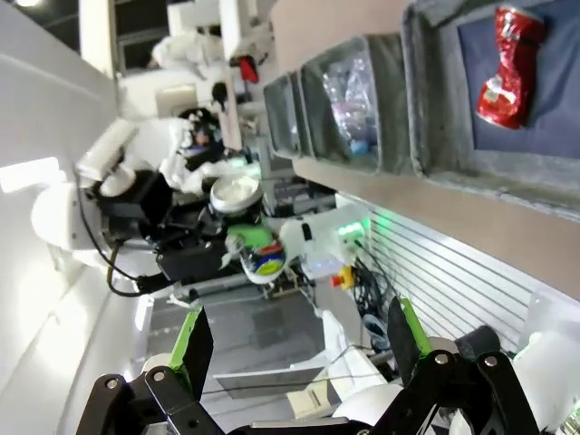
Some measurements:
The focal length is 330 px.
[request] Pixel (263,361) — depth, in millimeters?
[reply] approximately 3907 mm
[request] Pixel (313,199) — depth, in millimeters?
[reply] approximately 2645 mm
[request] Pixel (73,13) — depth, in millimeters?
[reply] approximately 4028 mm
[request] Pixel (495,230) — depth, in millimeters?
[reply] approximately 361 mm
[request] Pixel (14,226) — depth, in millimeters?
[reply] approximately 1797 mm
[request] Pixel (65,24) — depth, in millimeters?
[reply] approximately 3966 mm
